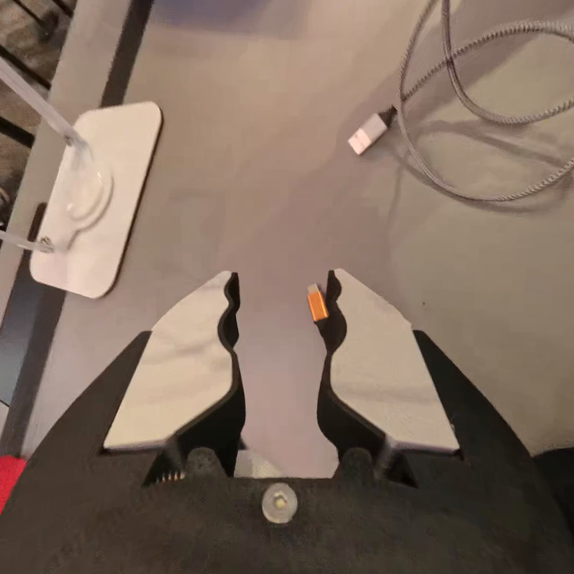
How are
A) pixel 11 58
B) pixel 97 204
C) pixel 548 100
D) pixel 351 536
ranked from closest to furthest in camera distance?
1. pixel 351 536
2. pixel 548 100
3. pixel 97 204
4. pixel 11 58

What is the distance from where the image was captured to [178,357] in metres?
0.081

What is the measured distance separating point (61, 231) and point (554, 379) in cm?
47.0

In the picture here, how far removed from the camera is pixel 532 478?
55 millimetres

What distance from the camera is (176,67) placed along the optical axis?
0.334 meters

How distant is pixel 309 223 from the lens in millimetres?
231

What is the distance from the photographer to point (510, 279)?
17.2 centimetres

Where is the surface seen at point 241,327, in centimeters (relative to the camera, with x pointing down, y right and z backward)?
(3.3, -3.8, -23.5)

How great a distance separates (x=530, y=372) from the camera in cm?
15.9

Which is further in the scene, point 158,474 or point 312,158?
point 312,158

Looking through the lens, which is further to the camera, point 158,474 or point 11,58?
point 11,58

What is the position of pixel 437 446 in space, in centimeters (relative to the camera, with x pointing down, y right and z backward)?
(3.3, 3.1, -6.0)

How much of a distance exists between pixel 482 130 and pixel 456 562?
0.231 metres

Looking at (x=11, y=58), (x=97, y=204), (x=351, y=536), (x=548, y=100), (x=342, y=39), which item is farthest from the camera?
(x=11, y=58)

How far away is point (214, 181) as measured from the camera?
0.278 metres

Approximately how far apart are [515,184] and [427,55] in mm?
118

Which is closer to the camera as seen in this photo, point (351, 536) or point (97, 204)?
point (351, 536)

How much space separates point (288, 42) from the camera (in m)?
0.276

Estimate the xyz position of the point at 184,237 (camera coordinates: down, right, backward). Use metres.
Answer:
(-0.046, -0.098, -0.279)

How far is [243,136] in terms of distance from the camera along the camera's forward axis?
275 mm

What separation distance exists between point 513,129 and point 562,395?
15.7cm

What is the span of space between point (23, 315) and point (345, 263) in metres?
0.404

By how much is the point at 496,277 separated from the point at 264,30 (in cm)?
30.3
